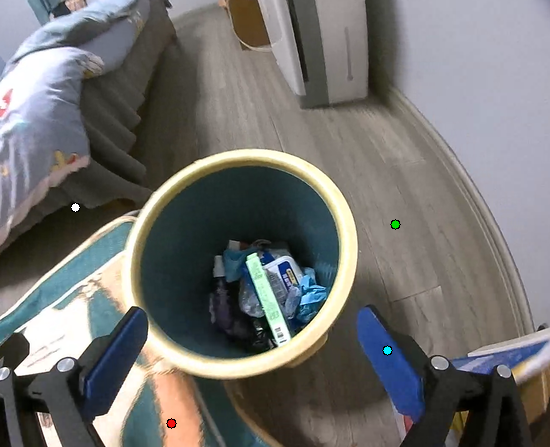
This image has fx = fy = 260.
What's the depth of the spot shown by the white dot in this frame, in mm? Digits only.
766

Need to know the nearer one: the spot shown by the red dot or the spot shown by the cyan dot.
spot shown by the cyan dot

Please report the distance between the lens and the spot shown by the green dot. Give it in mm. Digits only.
526

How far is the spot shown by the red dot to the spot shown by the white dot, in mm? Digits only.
898

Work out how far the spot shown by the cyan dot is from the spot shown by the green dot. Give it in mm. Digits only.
500

